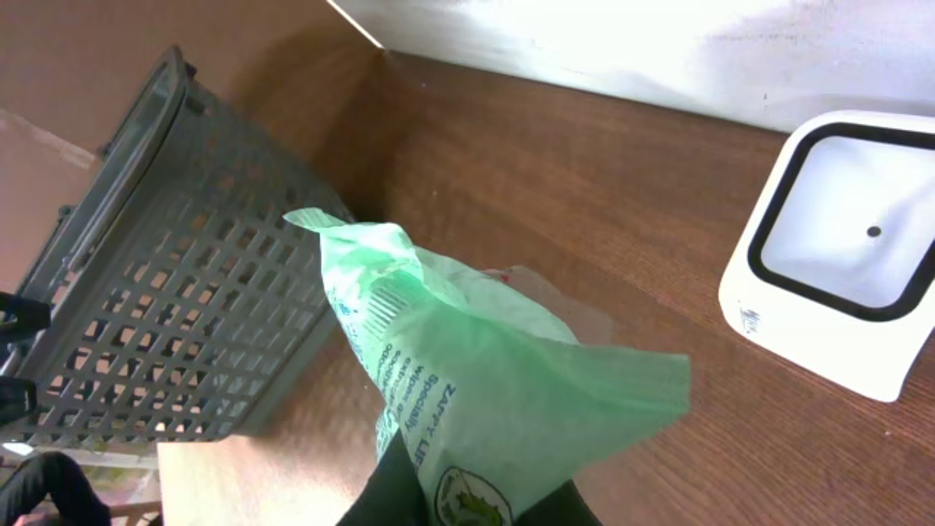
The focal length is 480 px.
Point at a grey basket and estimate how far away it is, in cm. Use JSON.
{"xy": [177, 276], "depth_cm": 45.5}
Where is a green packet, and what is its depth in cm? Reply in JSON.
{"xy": [517, 402], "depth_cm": 7.4}
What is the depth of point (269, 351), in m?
0.569
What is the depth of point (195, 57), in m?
0.752
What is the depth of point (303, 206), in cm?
51.4
